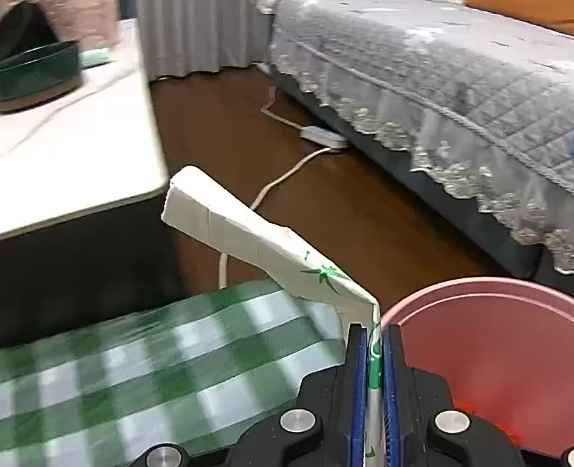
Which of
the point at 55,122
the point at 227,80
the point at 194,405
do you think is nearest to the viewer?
the point at 194,405

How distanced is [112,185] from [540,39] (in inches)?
36.02

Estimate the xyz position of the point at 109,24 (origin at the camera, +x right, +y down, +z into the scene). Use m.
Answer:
(-0.353, -0.382, 0.698)

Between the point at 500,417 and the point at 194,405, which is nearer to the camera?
the point at 194,405

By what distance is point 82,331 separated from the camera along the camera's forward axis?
29.5cm

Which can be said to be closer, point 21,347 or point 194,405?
point 194,405

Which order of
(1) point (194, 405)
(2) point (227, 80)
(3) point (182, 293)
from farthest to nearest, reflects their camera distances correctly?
(2) point (227, 80)
(3) point (182, 293)
(1) point (194, 405)

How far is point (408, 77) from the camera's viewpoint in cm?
81.1

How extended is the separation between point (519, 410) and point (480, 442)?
1.421 feet

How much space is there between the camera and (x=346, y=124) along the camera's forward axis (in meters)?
1.150

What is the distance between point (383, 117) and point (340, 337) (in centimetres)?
71.3

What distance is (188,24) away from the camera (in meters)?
1.884

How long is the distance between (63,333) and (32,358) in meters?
0.034

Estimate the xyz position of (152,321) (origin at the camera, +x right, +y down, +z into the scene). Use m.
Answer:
(-0.102, 0.065, 0.307)

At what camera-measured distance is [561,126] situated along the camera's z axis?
1.640ft

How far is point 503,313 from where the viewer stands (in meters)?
0.375

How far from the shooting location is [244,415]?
0.245 metres

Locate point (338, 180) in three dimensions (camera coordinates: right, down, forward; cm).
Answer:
(13.1, -13.6, 109.9)

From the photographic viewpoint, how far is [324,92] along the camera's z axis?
119.8 centimetres

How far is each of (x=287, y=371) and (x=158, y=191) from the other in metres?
0.142

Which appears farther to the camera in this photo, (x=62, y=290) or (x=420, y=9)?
(x=420, y=9)

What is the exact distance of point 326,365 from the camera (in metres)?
0.271

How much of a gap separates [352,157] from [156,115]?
2.811ft
